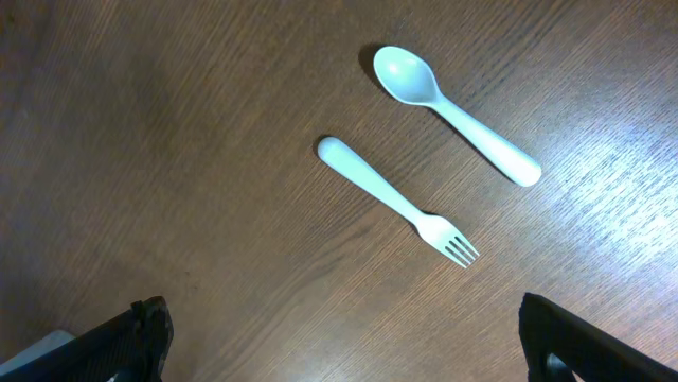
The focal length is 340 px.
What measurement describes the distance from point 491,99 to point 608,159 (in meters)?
0.10

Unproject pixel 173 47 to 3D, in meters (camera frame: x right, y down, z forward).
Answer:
(-0.132, -0.116, 0.278)

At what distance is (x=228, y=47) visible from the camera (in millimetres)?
273

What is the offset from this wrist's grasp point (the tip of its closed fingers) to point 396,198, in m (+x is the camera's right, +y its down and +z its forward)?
(0.051, -0.027, 0.194)

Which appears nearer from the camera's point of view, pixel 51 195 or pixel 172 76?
pixel 172 76

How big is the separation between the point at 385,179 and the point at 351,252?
2.91 inches

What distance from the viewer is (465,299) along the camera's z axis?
12.27 inches

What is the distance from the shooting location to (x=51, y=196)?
327mm

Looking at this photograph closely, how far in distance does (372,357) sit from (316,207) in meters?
0.16

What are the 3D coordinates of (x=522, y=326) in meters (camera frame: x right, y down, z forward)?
(0.051, 0.037, 0.093)

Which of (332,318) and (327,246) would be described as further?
(332,318)

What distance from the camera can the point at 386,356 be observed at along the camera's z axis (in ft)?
1.10

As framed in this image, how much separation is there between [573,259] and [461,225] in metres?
0.10

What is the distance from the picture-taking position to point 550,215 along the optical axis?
0.28 meters

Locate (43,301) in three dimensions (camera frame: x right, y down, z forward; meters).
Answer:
(-0.311, 0.119, 0.363)

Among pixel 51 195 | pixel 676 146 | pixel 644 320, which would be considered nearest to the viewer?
pixel 676 146

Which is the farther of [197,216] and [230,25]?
[197,216]

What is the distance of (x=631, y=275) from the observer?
11.42 inches

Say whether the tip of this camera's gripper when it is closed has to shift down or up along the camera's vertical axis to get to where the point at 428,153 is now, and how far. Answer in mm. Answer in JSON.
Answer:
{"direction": "up", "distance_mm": 64}

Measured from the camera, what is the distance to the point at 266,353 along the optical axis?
35.1 cm

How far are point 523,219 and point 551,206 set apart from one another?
23 mm

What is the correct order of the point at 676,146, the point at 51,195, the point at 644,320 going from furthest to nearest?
the point at 51,195 > the point at 644,320 > the point at 676,146

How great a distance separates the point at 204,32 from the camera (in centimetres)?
27.2

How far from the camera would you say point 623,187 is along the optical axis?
0.27 meters

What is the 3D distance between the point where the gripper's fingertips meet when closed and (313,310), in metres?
0.25

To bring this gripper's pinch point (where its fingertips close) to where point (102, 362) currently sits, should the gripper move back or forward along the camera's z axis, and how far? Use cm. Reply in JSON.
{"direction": "back", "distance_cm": 2.6}

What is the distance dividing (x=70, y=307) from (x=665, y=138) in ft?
1.86
